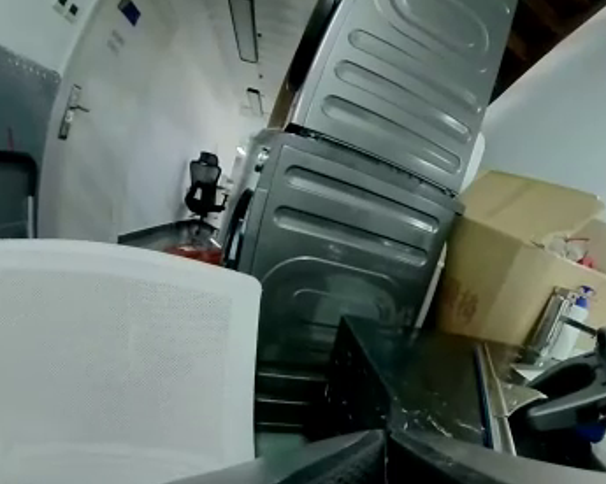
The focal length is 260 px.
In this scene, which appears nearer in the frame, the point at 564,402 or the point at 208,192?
the point at 564,402

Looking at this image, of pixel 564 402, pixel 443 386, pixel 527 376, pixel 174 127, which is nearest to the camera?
pixel 564 402

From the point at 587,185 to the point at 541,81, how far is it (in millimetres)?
973

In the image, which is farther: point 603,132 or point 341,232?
point 603,132

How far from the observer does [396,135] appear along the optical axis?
2.114 ft

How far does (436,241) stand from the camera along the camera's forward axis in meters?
0.701

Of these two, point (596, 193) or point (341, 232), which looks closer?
point (341, 232)

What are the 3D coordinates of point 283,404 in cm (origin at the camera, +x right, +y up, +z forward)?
(-8.4, -49.0, 73.5)

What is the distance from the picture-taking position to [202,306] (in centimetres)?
40.6

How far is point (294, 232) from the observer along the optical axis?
66.4 cm

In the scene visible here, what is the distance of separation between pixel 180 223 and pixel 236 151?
5.257 feet

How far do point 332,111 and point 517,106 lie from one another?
1829mm

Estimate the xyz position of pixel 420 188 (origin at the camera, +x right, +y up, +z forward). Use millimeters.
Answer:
(305, 155, 674)

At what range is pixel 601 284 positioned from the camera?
0.427 meters

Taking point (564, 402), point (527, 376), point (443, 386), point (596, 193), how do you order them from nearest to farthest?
point (564, 402)
point (443, 386)
point (527, 376)
point (596, 193)

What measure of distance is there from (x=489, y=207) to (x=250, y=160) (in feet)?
4.182

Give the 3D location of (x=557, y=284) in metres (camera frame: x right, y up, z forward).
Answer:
(0.601, -0.074, 0.442)

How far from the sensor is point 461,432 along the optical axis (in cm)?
17.1

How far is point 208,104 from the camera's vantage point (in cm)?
386.0

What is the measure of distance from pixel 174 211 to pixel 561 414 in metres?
4.441

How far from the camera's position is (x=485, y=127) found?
1791 mm

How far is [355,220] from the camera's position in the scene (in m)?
0.672

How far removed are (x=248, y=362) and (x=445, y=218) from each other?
0.630 metres
